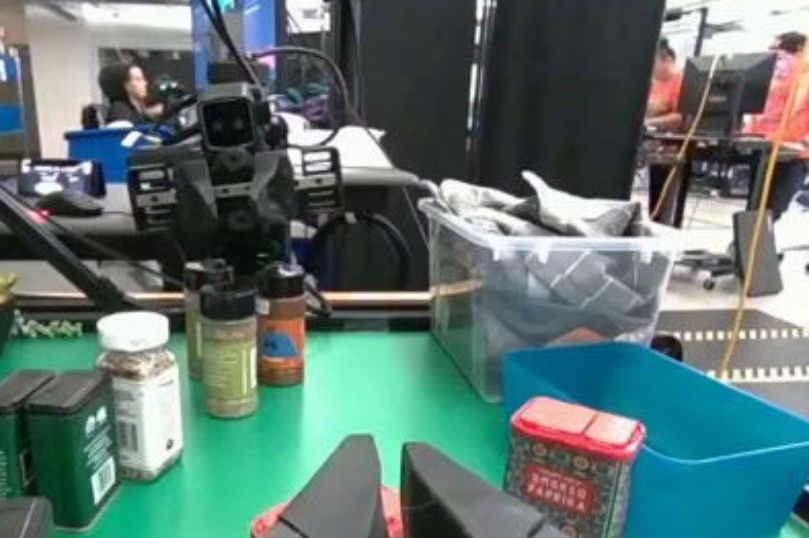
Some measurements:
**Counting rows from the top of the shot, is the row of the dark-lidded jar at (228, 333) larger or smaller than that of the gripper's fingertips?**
smaller

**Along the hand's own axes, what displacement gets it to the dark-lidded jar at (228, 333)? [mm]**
89 mm left, 116 mm down, 400 mm forward

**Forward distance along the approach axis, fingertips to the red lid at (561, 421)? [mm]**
~235 mm

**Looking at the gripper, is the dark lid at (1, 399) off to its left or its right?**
left

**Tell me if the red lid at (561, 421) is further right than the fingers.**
yes

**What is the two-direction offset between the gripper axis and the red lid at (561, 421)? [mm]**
118 mm right, 110 mm down

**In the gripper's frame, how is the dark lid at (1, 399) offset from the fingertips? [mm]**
197 mm left, 103 mm down, 248 mm forward

